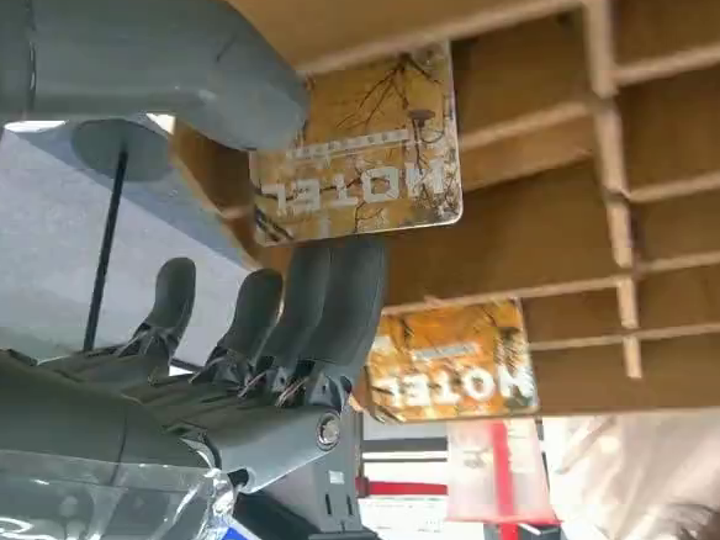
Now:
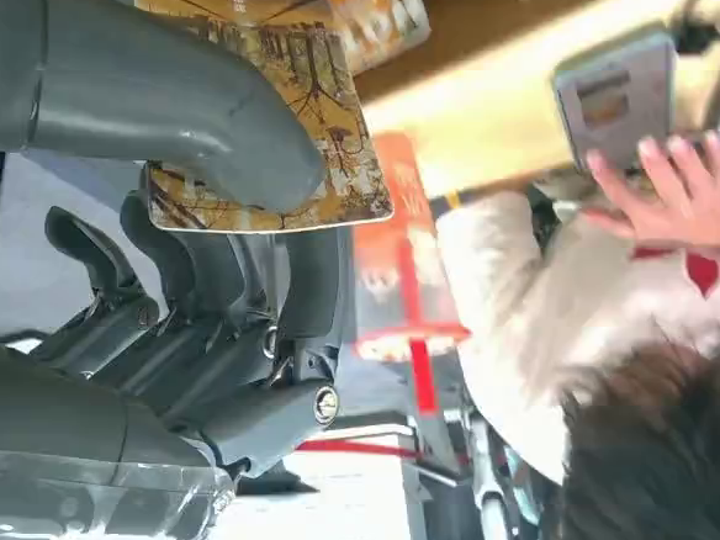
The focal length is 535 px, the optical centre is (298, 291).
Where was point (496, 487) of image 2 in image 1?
out of view
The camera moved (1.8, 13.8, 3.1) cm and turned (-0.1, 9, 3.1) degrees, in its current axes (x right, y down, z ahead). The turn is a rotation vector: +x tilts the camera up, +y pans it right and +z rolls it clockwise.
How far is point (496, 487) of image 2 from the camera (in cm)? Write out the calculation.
Same point in image 1: out of view, so can't triangulate
Estimated depth ≈ 170.0 cm
